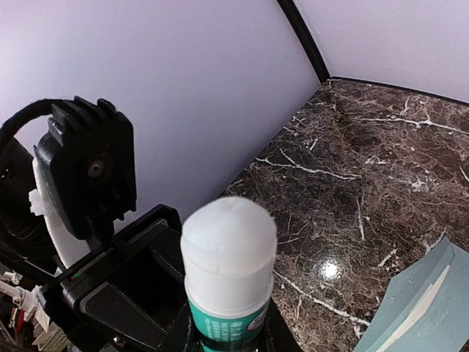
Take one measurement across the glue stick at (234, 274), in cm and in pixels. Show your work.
Actual size ~ 2.0 cm
Opposite edges: (185, 274), (272, 274)
Apparent size = 272 - 185 = 87 px
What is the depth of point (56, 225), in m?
0.11
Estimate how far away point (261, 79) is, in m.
0.64
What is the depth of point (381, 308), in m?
0.27
